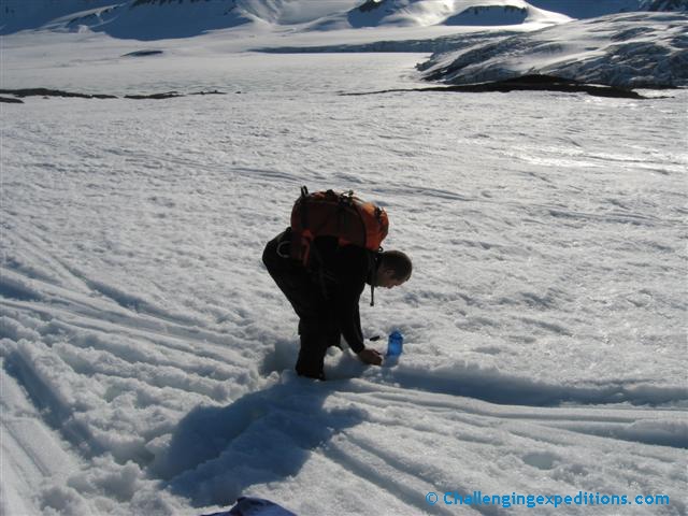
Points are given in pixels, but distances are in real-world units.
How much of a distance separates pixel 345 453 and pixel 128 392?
4.40 feet

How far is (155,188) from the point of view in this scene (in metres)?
7.61

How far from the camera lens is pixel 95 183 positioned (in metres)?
7.93

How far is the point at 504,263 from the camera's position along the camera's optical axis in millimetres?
4973

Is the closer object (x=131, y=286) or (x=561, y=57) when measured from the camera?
(x=131, y=286)

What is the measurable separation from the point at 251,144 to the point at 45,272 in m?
6.05

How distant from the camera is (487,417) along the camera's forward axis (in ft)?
9.66

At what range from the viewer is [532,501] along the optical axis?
92.2 inches

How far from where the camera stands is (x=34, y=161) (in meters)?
9.30

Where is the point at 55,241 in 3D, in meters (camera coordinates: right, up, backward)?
(-2.98, 0.17, -5.63)

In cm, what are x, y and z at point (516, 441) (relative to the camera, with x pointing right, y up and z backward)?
(86, -91, -272)

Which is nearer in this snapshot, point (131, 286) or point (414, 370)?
point (414, 370)

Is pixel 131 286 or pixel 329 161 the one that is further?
pixel 329 161

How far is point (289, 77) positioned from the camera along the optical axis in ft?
110

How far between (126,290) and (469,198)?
4.24m

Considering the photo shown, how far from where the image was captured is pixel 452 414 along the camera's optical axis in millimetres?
2973

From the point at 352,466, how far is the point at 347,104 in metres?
14.1

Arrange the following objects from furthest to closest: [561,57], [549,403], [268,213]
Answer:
[561,57]
[268,213]
[549,403]

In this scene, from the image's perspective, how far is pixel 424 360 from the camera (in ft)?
11.2

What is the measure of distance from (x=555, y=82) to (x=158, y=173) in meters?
15.8

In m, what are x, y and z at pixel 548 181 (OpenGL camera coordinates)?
(2.80, 1.05, -7.45)

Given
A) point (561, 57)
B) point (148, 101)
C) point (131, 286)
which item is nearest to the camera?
point (131, 286)

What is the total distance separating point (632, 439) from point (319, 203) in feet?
6.47
